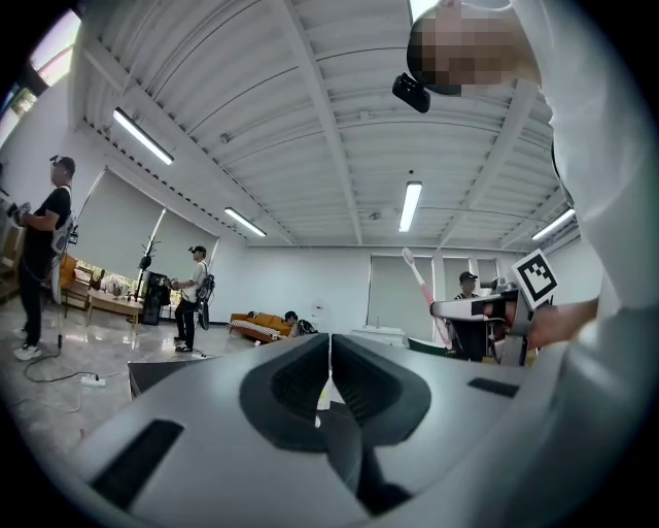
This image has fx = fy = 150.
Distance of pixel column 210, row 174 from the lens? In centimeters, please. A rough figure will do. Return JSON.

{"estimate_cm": 195}

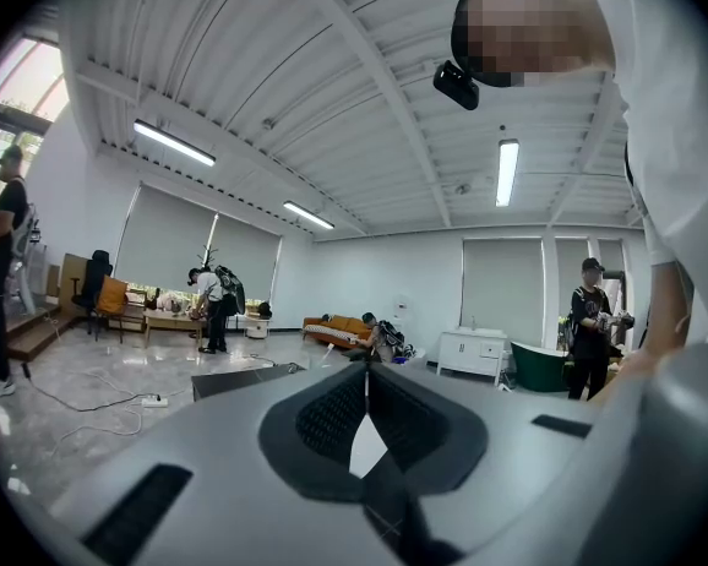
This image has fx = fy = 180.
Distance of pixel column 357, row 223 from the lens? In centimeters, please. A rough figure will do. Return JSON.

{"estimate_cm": 391}

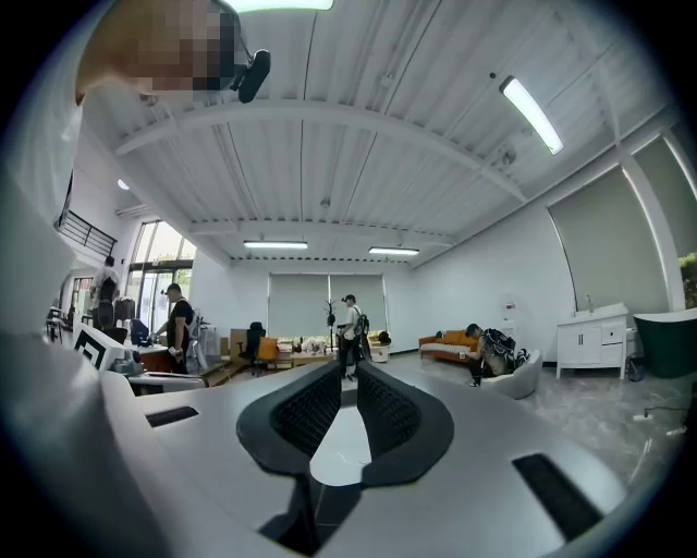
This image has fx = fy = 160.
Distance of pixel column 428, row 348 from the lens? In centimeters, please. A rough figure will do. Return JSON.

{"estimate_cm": 356}

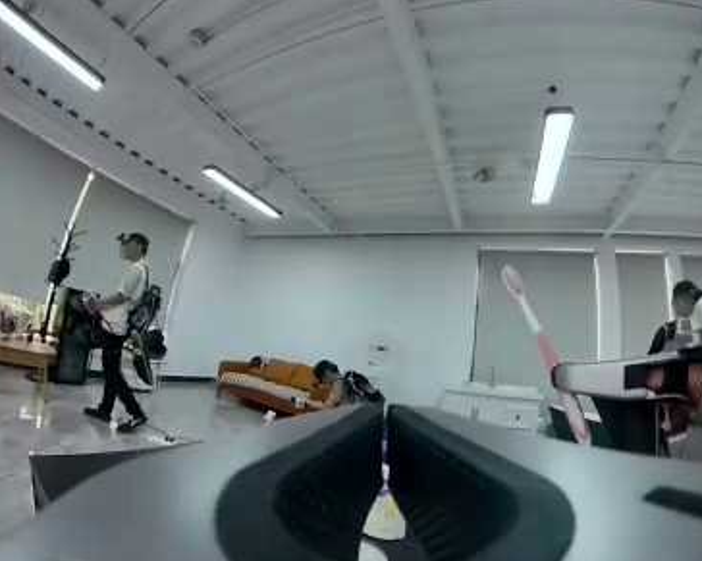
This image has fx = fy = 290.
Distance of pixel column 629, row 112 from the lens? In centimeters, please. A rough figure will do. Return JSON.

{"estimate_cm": 138}

